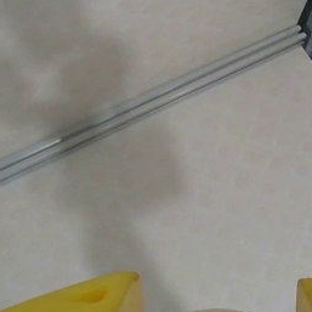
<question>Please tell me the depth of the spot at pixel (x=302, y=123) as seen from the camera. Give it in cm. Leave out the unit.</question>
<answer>88</answer>
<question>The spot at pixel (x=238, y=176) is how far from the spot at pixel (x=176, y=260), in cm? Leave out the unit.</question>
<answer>19</answer>
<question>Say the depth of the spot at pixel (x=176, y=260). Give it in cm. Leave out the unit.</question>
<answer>81</answer>
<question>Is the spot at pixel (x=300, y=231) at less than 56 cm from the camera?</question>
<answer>nope</answer>
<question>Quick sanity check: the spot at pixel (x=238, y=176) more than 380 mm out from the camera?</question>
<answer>yep</answer>
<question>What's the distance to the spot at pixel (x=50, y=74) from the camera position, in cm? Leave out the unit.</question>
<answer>71</answer>
